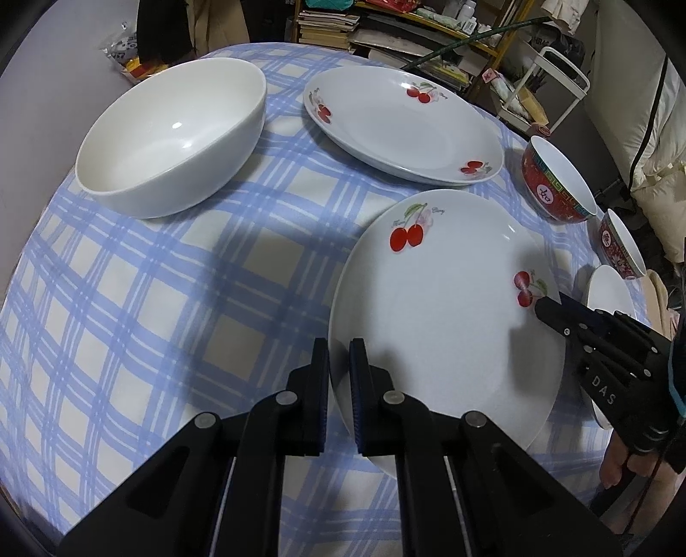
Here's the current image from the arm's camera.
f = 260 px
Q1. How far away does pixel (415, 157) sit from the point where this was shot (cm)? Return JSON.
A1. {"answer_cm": 20.4}

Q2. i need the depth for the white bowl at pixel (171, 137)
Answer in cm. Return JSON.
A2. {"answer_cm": 16.6}

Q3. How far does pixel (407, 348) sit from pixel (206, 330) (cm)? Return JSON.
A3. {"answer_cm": 11.6}

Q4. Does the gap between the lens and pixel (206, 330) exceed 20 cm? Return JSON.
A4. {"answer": false}

